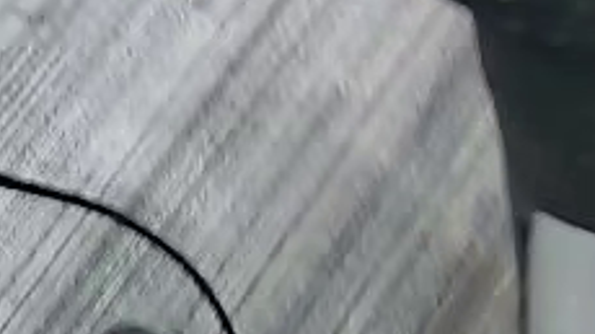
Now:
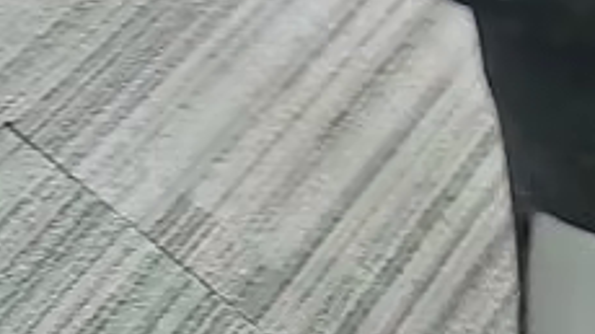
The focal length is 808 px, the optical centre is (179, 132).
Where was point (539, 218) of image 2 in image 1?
on the gripper
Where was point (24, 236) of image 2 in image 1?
out of view
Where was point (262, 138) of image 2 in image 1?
out of view
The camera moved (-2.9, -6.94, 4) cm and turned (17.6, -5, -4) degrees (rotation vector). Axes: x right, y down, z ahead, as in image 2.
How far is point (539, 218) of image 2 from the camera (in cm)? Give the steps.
Same point in image 1: it moves with the camera, so can't triangulate
Estimated depth ≈ 7.1 cm
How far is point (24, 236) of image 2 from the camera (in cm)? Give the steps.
Same point in image 1: out of view, so can't triangulate
Estimated depth ≈ 54.6 cm
